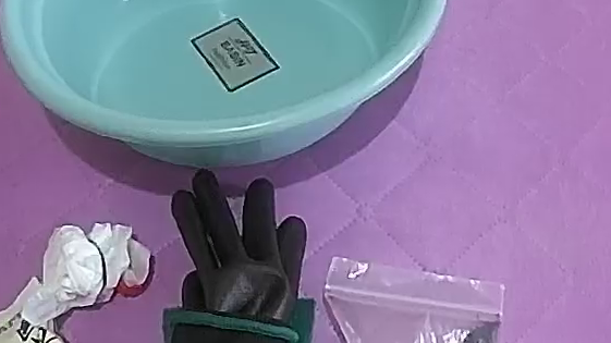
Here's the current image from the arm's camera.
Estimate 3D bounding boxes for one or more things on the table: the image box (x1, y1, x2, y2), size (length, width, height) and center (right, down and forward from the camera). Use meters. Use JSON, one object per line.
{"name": "crumpled white tissue", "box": [21, 222, 151, 326], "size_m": [0.075, 0.041, 0.038], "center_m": [-0.125, 0.054, 0.356]}

